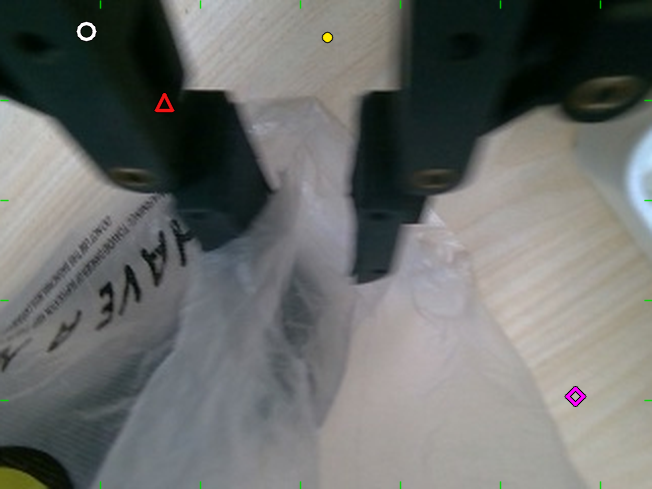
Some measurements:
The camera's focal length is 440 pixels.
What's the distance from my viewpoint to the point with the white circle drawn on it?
Approx. 49 mm

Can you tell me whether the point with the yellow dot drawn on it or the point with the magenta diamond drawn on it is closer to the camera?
The point with the yellow dot drawn on it

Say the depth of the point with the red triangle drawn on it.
Approx. 70 mm

